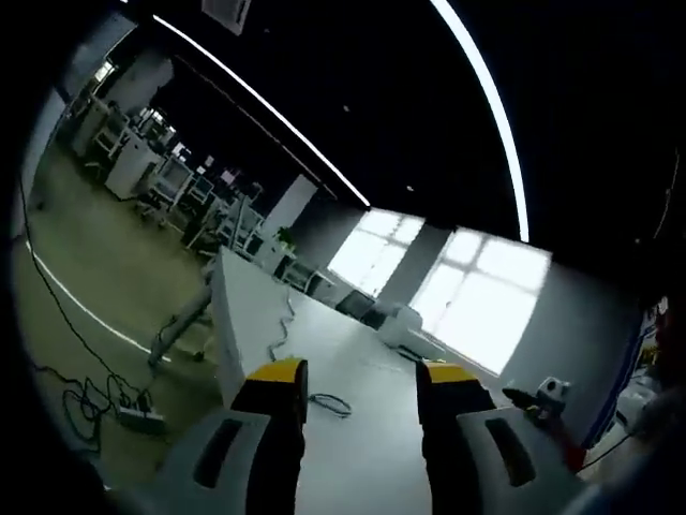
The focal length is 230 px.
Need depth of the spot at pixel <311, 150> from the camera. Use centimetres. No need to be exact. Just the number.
426

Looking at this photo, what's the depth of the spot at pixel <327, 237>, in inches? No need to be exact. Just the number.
203

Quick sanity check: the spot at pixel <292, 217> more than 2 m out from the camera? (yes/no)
yes

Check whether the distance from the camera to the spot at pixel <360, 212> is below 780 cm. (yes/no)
yes

